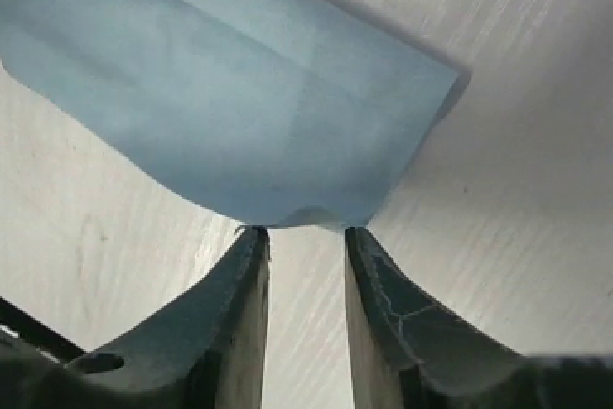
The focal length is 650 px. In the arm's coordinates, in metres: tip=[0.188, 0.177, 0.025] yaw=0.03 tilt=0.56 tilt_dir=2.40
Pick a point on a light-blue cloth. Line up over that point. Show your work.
Light-blue cloth: pixel (275, 110)
Where the gripper would land: (334, 202)
Offset right in the image ≈ -0.016 m
Offset up in the image ≈ 0.023 m
Image right, in the arm's axes = (cos(yaw), sin(yaw)) = (cos(0.03), sin(0.03)) = (1.000, 0.030)
Image up, in the arm's axes = (-sin(yaw), cos(yaw)) = (-0.030, 1.000)
Move = offset right × image right + offset up × image up = -0.016 × (1.000, 0.030) + 0.023 × (-0.030, 1.000) = (-0.017, 0.023) m
Goal = tip + move = (0.188, 0.177) + (-0.017, 0.023) = (0.171, 0.200) m
Distance to move = √((-0.017)² + 0.023²) = 0.029 m
Lined up before the move (within 0.02 m)? 0.029 ≥ 0.02, so no
